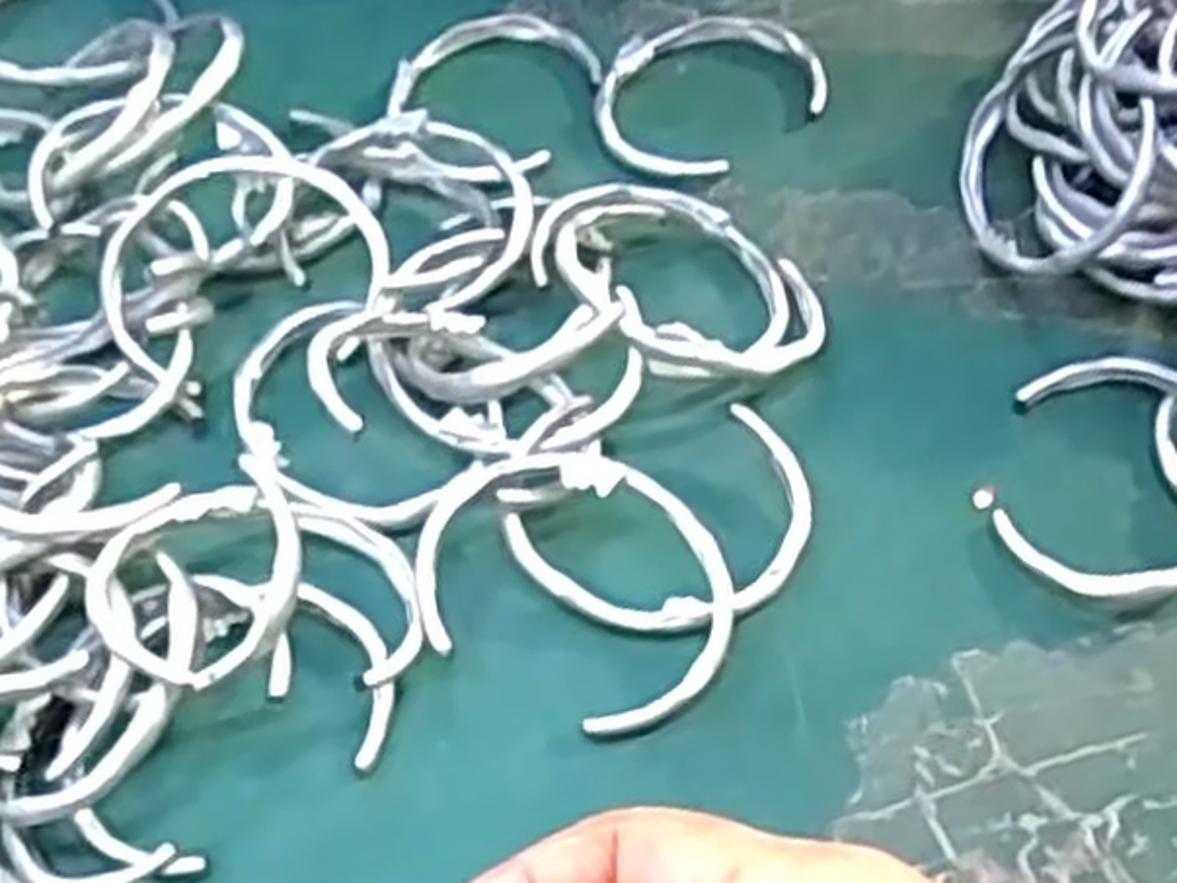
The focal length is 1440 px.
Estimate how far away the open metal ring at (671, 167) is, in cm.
40.7
